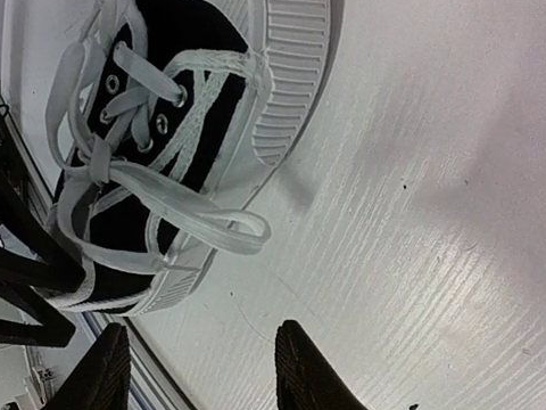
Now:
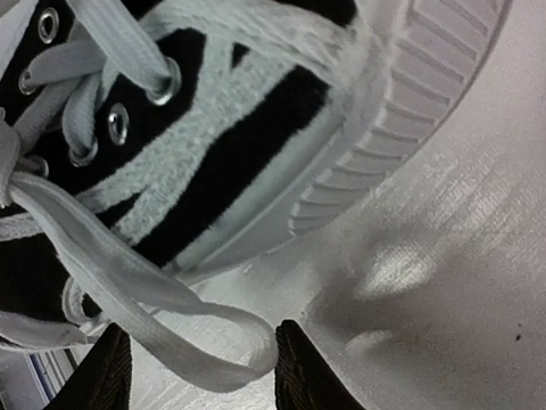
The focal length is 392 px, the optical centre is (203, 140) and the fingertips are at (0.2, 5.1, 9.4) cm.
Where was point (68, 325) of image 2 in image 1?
[155, 254]
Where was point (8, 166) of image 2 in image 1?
[107, 159]
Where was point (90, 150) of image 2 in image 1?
[149, 143]
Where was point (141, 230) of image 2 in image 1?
[183, 172]
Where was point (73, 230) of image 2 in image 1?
[147, 181]
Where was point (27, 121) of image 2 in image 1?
[112, 135]
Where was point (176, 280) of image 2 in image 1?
[207, 199]
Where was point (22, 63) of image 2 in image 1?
[99, 107]
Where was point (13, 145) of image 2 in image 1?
[107, 148]
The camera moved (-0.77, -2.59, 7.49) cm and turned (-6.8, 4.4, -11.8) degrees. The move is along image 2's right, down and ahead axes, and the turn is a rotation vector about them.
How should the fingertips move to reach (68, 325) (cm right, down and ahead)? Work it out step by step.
Same point in image 1: (155, 254)
Lens distortion: too large to triangulate
Depth ≈ 9.8 cm
Right of the camera ≈ -3.8 cm
Down from the camera ≈ 5.2 cm
Offset = (right, down, depth) - fingertips = (-3.8, 5.2, 9.8) - (0.2, 5.1, 9.4) = (-4.0, 0.1, 0.4) cm
Between the fingers? maybe
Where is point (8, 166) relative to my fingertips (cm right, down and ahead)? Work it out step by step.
Same point in image 1: (107, 159)
Lens distortion: significant, but it mostly cancels in the depth
Without the rotation = (107, 159) rotated by (6.8, -4.4, 11.8) degrees = (77, 89)
Shift in y = 89 - 166 = -77 px
Pixels from centre = 89 - 140 = -51 px
Depth = (focal length * move down - pixels from centre * move ahead) / shift = (392 * (-2.59) - (-51) * 7.49) / (-77) = (-1015.28 - (-381.99)) / (-77) = -633.29 / (-77) = 8.2 cm
Right of the camera ≈ -4.5 cm
Down from the camera ≈ 0.6 cm
Offset = (right, down, depth) - fingertips = (-4.5, 0.6, 8.2) - (0.2, 5.1, 9.4) = (-4.7, -4.5, -1.2) cm
Between the fingers? no
